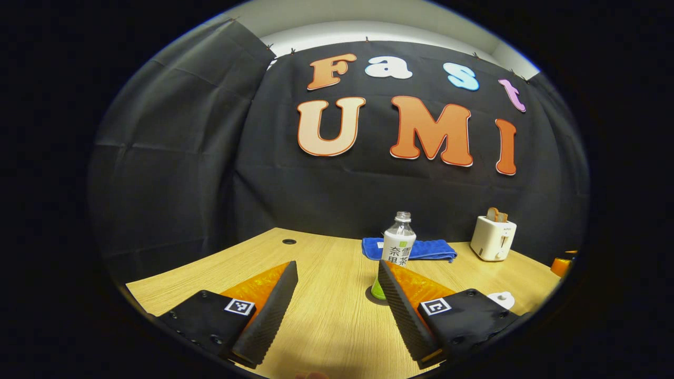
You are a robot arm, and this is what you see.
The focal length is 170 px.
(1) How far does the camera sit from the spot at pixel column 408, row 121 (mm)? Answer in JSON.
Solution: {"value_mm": 685}
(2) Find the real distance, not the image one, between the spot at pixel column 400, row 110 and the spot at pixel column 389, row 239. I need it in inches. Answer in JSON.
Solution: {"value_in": 28.0}
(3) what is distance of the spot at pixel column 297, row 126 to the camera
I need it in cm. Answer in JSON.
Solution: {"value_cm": 79.5}
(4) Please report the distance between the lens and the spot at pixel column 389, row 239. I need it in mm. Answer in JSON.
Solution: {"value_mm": 287}
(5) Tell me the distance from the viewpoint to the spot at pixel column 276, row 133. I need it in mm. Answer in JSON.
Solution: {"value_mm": 811}
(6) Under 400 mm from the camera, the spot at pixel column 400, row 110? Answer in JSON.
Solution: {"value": false}
